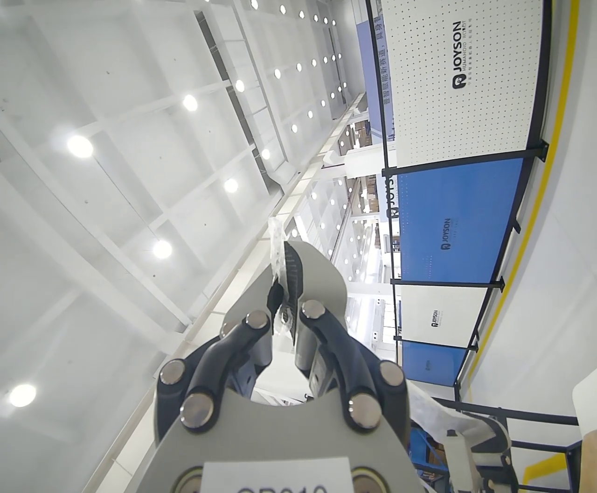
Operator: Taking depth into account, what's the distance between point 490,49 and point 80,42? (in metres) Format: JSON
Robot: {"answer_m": 5.21}
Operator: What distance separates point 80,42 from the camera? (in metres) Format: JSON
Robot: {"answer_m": 3.00}
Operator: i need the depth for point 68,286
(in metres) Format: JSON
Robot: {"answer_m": 3.08}
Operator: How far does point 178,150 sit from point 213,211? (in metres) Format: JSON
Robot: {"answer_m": 1.40}
